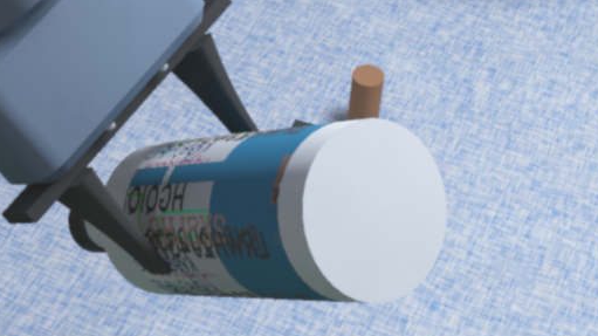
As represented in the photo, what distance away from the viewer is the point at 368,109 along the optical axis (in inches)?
41.15

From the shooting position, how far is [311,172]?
522 millimetres

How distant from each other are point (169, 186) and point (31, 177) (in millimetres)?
59

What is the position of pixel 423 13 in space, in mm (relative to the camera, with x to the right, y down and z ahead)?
(96, -120, 1162)

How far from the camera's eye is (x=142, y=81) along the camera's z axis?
0.584 m

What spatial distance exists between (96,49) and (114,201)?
0.059 m

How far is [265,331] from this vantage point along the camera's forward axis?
3.068ft

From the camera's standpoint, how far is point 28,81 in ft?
1.814

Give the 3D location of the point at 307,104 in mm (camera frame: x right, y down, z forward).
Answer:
(6, -46, 1082)

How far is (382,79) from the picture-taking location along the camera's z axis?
1035mm

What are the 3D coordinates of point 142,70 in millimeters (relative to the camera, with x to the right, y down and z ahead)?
(-61, -38, 581)

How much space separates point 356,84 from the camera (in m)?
1.033

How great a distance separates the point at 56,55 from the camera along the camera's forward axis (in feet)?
1.837

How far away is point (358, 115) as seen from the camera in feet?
3.446

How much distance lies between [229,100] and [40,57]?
0.092m

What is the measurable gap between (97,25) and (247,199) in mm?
91
